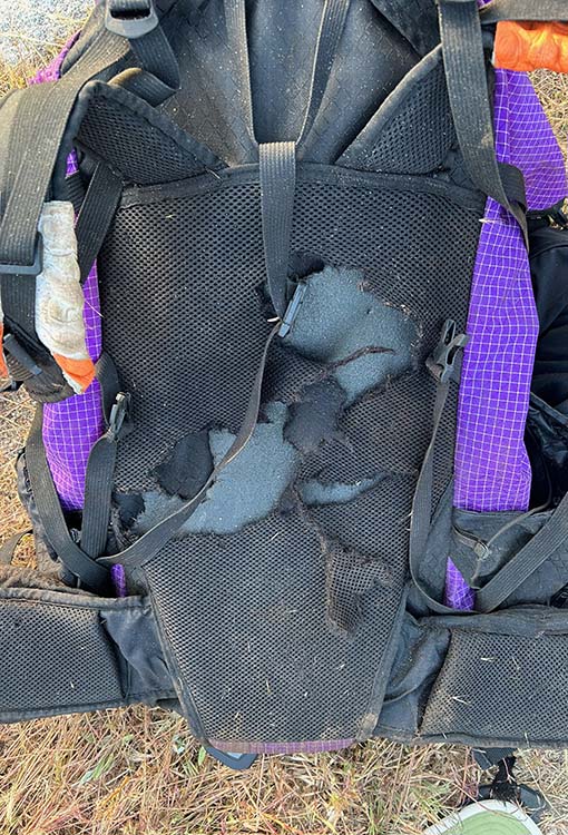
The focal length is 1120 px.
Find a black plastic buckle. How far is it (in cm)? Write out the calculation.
Pixel: (447, 352)
Opposite edges: (437, 380), (456, 324)
Size in pixels = sqrt((456 - 437)^2 + (380 - 324)^2) = 59 px
Actual size ≈ 4.9 cm
Distance = focal length * actual size / size in pixels = 1120 * 4.9 / 59 = 93.0 cm
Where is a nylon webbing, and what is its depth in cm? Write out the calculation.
Pixel: (188, 509)
Opposite edges: (135, 565), (277, 324)
Size in pixels = sqrt((277 - 135)^2 + (565 - 324)^2) = 280 px
Actual size ≈ 24.2 cm
Distance = focal length * actual size / size in pixels = 1120 * 24.2 / 280 = 96.8 cm
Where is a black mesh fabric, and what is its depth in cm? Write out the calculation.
Pixel: (198, 366)
Opposite edges: (283, 740), (301, 170)
Size in pixels = sqrt((301 - 283)^2 + (740 - 170)^2) = 570 px
Actual size ≈ 48.9 cm
Distance = focal length * actual size / size in pixels = 1120 * 48.9 / 570 = 96.1 cm
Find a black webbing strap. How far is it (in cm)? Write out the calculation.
Pixel: (427, 473)
Opposite edges: (429, 607), (449, 320)
Size in pixels = sqrt((449 - 429)^2 + (607 - 320)^2) = 288 px
Actual size ≈ 24.3 cm
Distance = focal length * actual size / size in pixels = 1120 * 24.3 / 288 = 94.5 cm
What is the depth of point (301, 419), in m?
0.959
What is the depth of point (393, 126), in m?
0.867
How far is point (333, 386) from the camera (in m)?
0.949
